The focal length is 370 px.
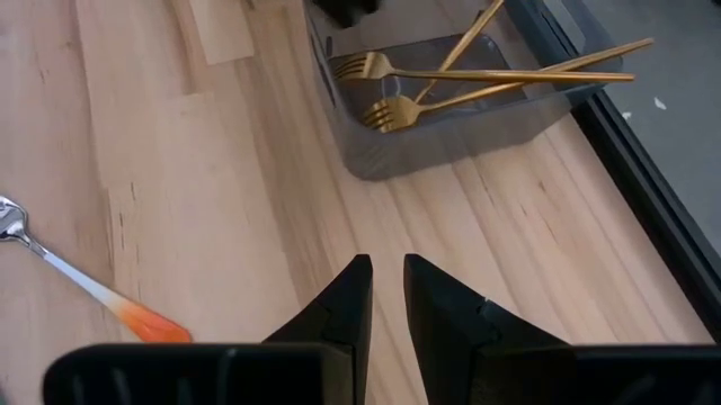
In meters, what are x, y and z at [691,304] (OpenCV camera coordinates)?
(0.251, 0.074, 0.272)

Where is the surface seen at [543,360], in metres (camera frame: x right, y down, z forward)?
(0.022, 0.018, 0.043)

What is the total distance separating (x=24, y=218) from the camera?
24.4 cm

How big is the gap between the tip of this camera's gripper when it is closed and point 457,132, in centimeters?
15.4

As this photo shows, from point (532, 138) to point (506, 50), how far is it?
0.313 ft

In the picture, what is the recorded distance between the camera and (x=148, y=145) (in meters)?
0.274

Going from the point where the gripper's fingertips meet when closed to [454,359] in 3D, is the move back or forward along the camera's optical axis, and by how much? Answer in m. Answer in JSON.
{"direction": "back", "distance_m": 0.040}

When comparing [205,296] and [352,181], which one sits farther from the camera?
[352,181]

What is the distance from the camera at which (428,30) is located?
33.8cm

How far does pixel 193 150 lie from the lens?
276 mm

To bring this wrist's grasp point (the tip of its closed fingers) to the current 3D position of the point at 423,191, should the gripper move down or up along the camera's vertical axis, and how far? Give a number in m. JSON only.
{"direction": "up", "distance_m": 0.029}

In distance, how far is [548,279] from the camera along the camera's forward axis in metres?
0.268

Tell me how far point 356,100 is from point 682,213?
0.267 metres

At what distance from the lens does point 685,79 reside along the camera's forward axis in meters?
1.490

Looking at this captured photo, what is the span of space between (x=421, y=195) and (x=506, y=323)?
0.220 m

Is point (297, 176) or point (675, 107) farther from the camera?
point (675, 107)

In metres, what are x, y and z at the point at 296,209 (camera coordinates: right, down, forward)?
(-0.044, 0.003, 0.268)

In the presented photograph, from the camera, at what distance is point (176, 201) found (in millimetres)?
260

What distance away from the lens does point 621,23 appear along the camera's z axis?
61.94 inches

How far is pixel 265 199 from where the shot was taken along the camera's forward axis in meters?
0.268

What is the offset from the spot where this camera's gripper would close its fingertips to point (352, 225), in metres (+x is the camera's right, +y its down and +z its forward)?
(-0.015, -0.004, 0.159)

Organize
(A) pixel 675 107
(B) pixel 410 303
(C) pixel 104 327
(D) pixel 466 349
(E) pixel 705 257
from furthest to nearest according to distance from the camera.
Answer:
(A) pixel 675 107 → (E) pixel 705 257 → (C) pixel 104 327 → (B) pixel 410 303 → (D) pixel 466 349

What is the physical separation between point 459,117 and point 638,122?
156.2 cm

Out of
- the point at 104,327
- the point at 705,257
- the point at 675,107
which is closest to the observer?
the point at 104,327

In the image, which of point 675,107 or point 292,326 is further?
point 675,107

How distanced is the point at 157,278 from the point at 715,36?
7.622 ft

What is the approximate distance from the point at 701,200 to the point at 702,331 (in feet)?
4.603
